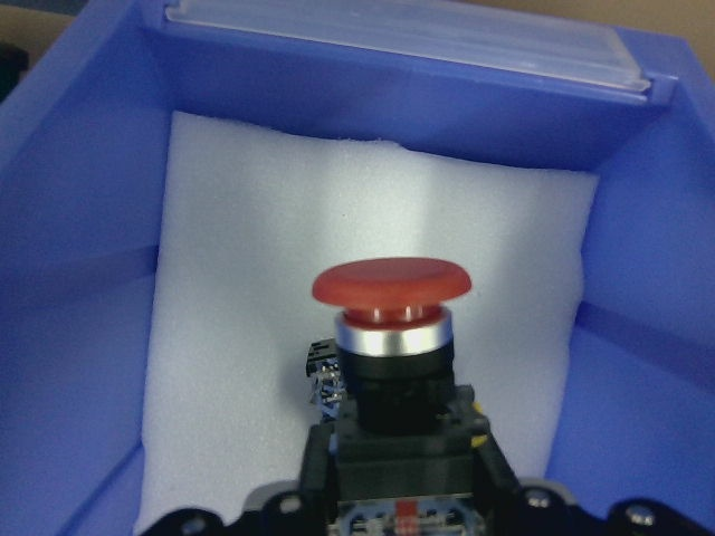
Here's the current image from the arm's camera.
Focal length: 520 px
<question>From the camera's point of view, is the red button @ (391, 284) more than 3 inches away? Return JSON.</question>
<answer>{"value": true}</answer>
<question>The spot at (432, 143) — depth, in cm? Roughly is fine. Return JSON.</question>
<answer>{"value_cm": 20}</answer>
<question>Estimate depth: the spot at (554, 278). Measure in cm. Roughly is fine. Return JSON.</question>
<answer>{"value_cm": 21}</answer>
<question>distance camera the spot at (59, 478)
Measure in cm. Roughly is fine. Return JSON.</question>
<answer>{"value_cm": 15}</answer>
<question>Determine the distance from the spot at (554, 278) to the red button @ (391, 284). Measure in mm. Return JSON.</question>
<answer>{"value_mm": 102}</answer>
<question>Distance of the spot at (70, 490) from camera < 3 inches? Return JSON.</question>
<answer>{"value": false}</answer>
